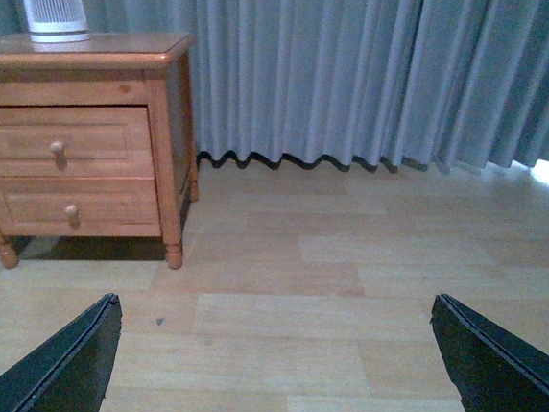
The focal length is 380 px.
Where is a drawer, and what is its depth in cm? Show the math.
Location: (13, 141)
Edges: (54, 108), (54, 176)
Apparent size = 176 - 108 = 68 px
Physical size ≈ 14.7 cm
Depth = focal length * physical size / apparent size = 380 * 14.7 / 68 = 82.1 cm
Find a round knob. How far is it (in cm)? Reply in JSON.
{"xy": [56, 148], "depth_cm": 77.7}
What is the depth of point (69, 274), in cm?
92.9
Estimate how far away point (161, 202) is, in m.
0.862
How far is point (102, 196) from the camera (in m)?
0.847
